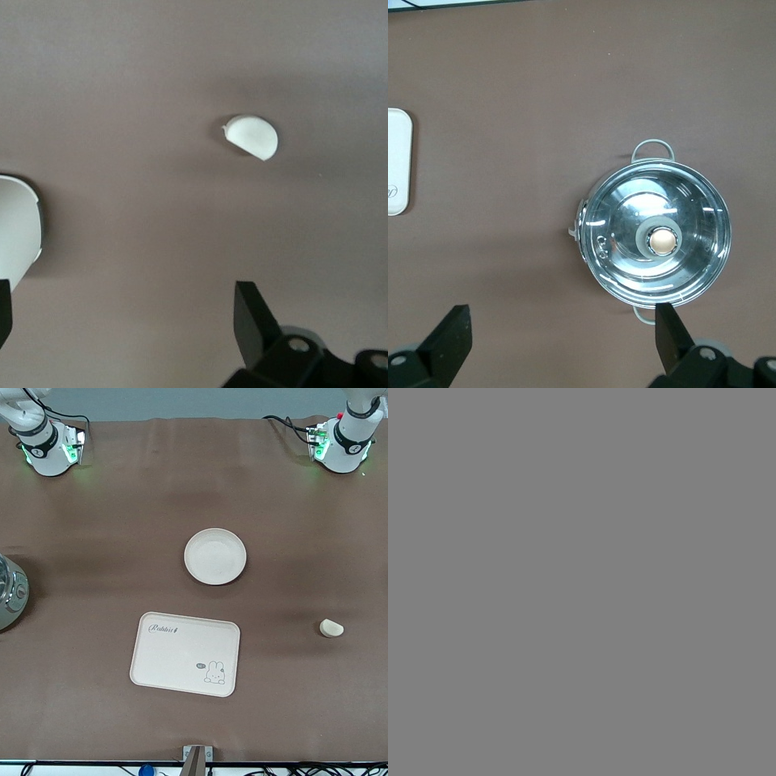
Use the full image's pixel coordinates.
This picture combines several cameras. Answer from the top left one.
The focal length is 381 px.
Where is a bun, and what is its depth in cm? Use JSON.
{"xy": [253, 137], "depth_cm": 44.9}
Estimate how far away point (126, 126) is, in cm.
49.1
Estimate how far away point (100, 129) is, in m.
0.49
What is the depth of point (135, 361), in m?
0.58
